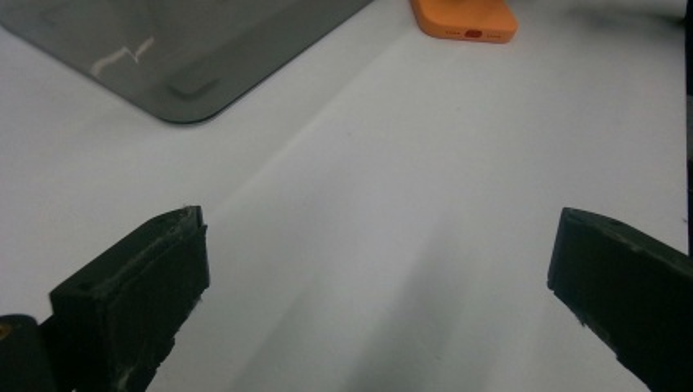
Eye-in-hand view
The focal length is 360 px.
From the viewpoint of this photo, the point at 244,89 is 20.1 centimetres away.
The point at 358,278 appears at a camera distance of 14.7 centimetres.
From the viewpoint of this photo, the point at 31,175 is 15.6 centimetres away.
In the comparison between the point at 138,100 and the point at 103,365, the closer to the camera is the point at 103,365.
